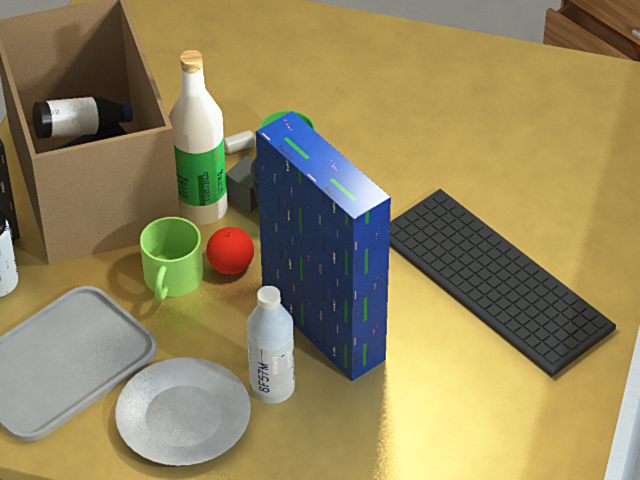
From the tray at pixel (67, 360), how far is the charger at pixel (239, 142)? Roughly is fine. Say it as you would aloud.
forty-seven centimetres

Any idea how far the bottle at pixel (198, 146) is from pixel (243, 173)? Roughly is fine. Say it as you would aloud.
fourteen centimetres

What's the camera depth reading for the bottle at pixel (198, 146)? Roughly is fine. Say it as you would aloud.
two hundred seventy-seven centimetres

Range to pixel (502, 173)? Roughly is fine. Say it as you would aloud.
two hundred ninety-six centimetres

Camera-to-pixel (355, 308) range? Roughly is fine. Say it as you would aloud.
two hundred fifty-eight centimetres

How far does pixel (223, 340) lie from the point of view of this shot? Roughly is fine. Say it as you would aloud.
two hundred seventy-four centimetres

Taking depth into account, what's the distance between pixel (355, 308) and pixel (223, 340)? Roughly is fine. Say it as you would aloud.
twenty-five centimetres

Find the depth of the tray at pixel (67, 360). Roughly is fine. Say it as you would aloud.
two hundred seventy-two centimetres

